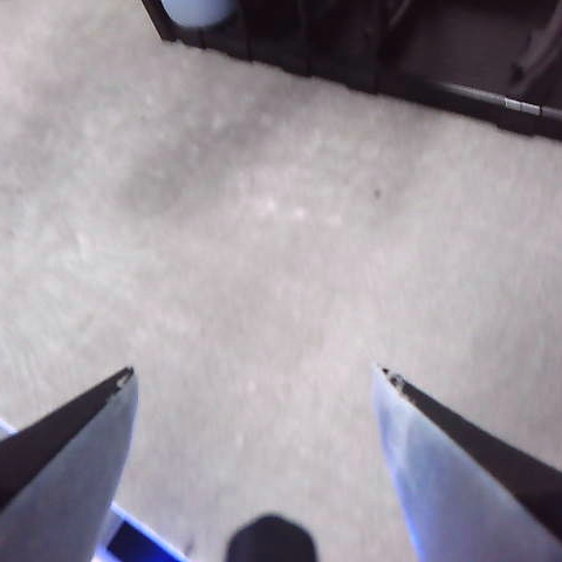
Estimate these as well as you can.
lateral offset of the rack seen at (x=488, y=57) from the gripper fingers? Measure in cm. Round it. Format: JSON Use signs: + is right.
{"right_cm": 16}
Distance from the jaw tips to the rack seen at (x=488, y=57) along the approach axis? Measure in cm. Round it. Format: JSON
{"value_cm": 30}
